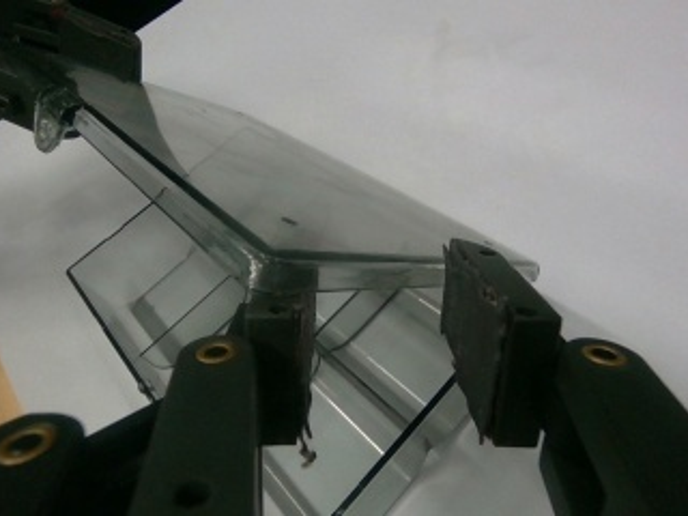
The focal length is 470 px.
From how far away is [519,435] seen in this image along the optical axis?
0.078m

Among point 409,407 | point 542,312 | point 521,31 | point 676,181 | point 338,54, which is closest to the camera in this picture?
point 542,312

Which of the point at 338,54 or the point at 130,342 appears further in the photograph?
the point at 338,54

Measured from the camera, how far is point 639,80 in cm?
27.3

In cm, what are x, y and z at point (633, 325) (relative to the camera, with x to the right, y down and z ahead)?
(11.7, 2.7, 19.0)

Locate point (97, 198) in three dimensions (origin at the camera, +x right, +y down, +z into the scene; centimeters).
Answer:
(-18.3, -4.4, 34.3)

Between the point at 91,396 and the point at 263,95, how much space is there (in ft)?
0.816

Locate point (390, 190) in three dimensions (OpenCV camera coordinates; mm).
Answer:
(26, -38, 263)

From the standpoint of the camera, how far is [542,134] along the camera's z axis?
0.873ft

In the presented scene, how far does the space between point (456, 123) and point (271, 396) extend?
0.253 metres

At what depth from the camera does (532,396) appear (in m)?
0.075

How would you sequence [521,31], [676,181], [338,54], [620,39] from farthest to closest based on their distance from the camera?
[338,54] > [521,31] > [620,39] > [676,181]

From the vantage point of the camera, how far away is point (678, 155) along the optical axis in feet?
0.768

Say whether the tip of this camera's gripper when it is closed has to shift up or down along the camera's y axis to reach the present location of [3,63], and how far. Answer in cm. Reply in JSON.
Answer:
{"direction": "up", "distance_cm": 7.8}

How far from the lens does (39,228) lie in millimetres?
340

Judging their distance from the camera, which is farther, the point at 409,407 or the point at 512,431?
the point at 409,407

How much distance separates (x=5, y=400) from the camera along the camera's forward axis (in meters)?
0.271

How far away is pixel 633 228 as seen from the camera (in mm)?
216

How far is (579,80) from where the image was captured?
285 millimetres

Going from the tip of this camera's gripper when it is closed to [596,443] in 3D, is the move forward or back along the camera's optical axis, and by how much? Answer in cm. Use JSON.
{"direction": "back", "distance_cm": 5.6}

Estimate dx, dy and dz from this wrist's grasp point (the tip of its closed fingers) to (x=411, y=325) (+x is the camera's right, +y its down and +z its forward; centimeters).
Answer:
(2.4, 2.5, 10.2)

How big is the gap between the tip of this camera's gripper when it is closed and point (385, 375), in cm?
10.2

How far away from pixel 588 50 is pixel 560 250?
0.533ft

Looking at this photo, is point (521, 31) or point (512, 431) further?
point (521, 31)

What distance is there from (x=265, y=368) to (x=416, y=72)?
0.307 metres

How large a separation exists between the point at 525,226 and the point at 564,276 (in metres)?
0.033

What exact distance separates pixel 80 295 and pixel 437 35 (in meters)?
0.311
